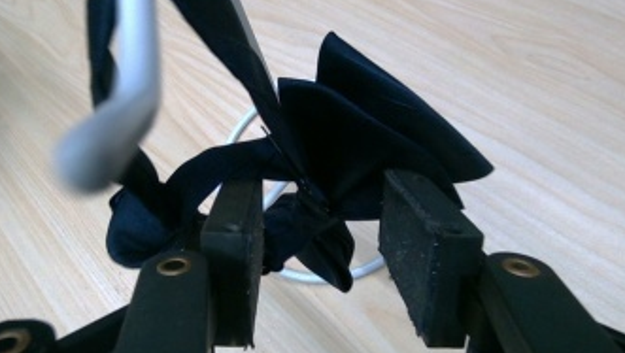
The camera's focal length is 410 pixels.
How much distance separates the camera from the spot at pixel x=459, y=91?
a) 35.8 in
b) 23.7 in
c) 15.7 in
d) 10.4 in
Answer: d
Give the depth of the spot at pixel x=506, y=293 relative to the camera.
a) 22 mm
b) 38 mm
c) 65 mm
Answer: c
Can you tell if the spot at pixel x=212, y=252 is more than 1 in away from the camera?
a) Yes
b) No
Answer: a
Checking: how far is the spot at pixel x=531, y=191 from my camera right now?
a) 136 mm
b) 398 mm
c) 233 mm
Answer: c
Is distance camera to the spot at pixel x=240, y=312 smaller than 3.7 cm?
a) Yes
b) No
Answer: b
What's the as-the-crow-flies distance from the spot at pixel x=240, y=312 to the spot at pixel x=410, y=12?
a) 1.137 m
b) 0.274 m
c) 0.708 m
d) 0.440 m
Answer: b
